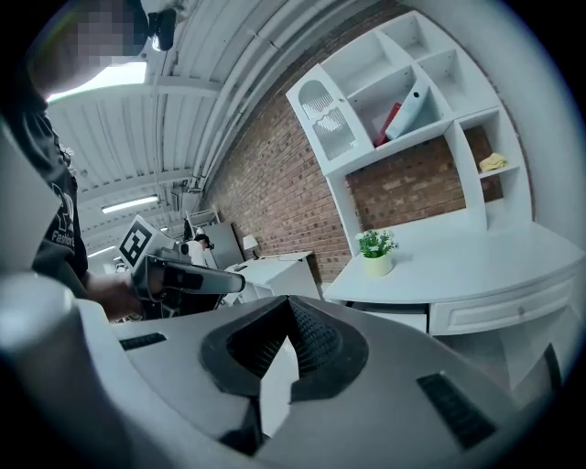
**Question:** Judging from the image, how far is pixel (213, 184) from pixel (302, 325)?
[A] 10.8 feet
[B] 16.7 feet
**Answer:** A

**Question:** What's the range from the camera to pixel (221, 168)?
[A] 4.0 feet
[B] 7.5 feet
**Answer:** B

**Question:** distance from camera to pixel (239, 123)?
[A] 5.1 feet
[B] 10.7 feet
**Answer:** A

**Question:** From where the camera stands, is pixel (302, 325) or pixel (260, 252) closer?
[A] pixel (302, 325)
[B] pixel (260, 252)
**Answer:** A

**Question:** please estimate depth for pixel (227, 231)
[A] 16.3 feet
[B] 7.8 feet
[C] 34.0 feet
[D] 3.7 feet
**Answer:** B

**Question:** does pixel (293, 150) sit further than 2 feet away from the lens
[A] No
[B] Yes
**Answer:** B

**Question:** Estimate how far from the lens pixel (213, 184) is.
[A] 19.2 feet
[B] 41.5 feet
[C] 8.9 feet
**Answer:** C

